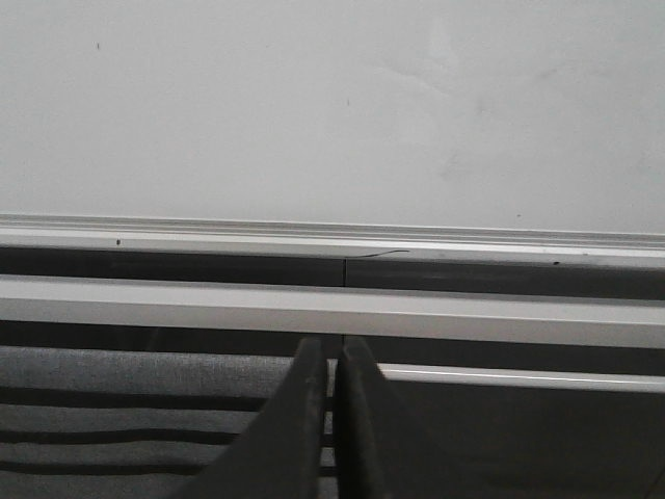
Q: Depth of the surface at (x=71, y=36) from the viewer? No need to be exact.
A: Around 22 cm
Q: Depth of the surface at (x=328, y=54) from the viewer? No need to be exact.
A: Around 21 cm
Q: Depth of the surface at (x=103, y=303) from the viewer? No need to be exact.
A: Around 30 cm
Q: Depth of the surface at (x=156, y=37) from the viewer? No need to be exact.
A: Around 22 cm
